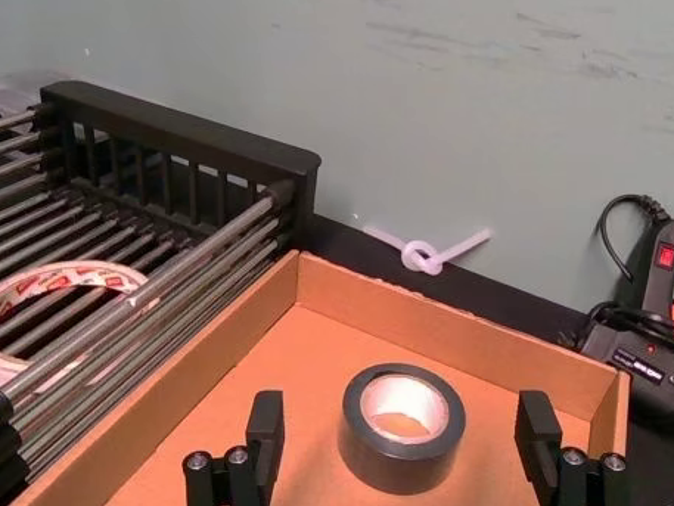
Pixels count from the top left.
the spot at (x=465, y=314) compared to the spot at (x=238, y=136), nearer: The spot at (x=465, y=314).
the spot at (x=139, y=239) or the spot at (x=634, y=378) nearer camera: The spot at (x=634, y=378).
the spot at (x=207, y=5) or the spot at (x=580, y=177) in front: The spot at (x=580, y=177).
the spot at (x=533, y=31) distance from viewpoint: 338 millimeters.
